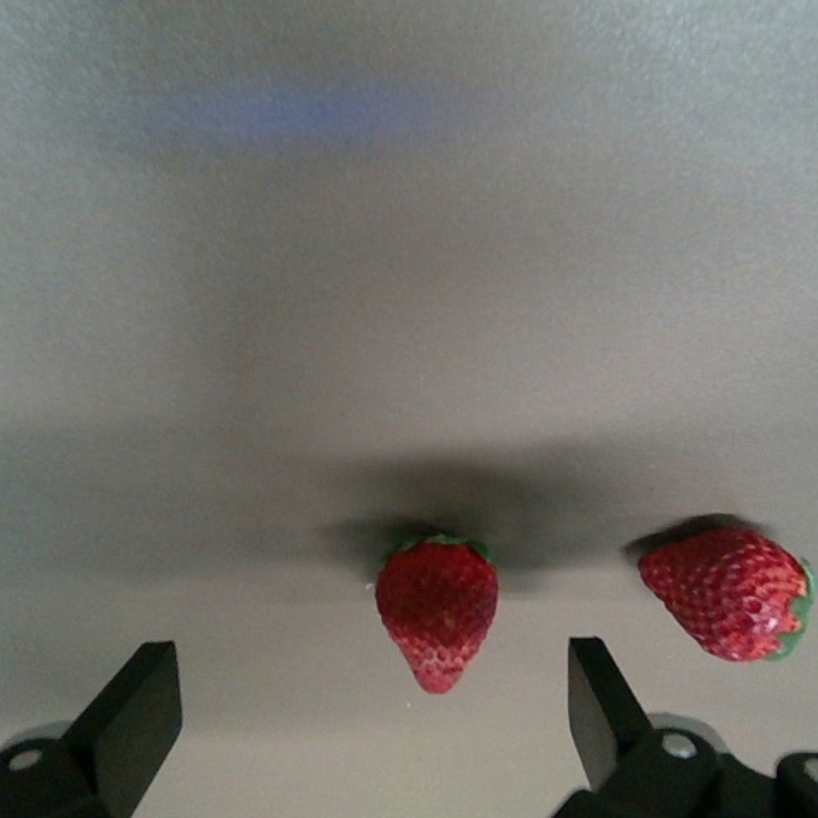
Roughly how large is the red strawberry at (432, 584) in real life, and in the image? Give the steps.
Real span ≈ 3.3 cm
Edge pixels: (407, 542), (475, 655)
Apparent span = √((475 - 407)² + (655 - 542)²) = 132 px
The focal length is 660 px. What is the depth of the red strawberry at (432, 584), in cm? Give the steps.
Distance = focal length × real span / apparent span = 660 × 3.3 / 132 = 16.5 cm
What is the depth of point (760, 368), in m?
0.146
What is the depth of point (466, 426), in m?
0.159
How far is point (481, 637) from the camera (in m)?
0.160
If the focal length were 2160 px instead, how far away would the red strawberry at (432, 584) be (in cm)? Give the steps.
Distance = focal length × real span / apparent span = 2160 × 3.3 / 132 = 54.0 cm
